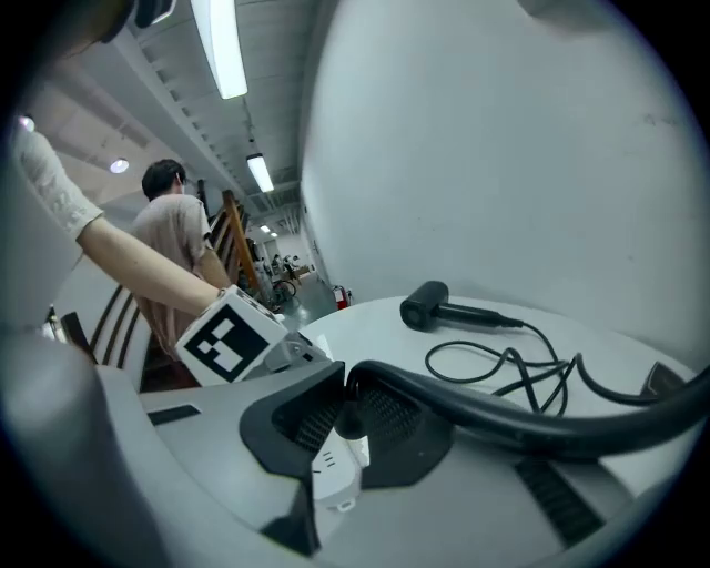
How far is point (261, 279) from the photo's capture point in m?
2.768

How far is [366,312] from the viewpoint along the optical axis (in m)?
0.465

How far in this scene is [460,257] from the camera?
1.305 feet

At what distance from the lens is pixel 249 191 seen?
2.736m

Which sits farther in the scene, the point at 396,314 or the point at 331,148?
the point at 331,148

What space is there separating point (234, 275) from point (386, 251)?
214.8cm

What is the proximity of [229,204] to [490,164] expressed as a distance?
306.2 centimetres

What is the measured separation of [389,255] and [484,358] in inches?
23.89

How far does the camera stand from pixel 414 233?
54.6 centimetres

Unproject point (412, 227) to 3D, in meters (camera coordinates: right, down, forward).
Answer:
(0.195, -0.181, 0.547)

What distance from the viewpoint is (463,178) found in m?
0.306

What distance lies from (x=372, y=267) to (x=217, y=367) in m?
0.944

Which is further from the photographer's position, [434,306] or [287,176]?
[287,176]

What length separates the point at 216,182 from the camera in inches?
68.87

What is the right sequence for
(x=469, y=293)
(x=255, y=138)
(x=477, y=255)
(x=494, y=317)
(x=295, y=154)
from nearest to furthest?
(x=494, y=317)
(x=477, y=255)
(x=469, y=293)
(x=255, y=138)
(x=295, y=154)

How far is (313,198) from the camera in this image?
2005 millimetres

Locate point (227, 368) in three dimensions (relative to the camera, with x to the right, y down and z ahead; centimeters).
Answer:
(-10.7, 7.4, 11.0)
